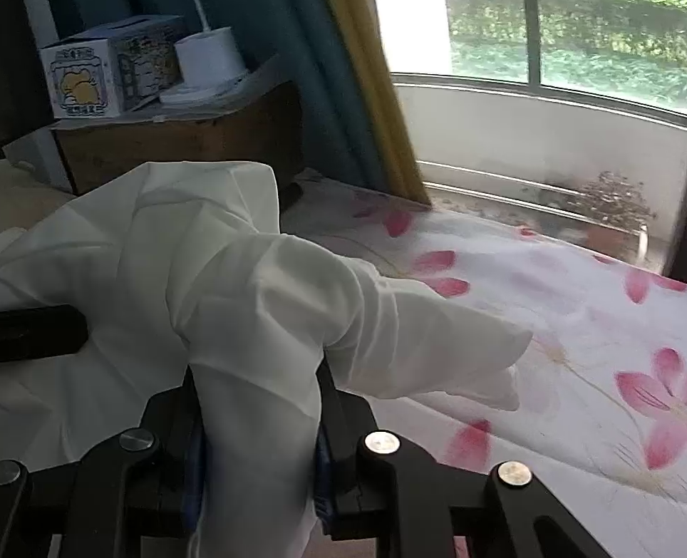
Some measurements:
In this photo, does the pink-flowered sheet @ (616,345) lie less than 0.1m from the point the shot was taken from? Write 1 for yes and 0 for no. 0
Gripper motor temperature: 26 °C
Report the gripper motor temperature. 26 °C
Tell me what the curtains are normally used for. Covering a window to block light
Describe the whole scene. Black gripper jaws are holding a bunched-up white cloth above a white sheet with pink flowers. Behind it are a brown box-like stand with a printed box and a white roll on top, along with blue and yellow curtains. A window on the right looks out onto greenery, and a plant sits near it.
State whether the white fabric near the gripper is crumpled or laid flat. The white fabric is crumpled and bunched up.
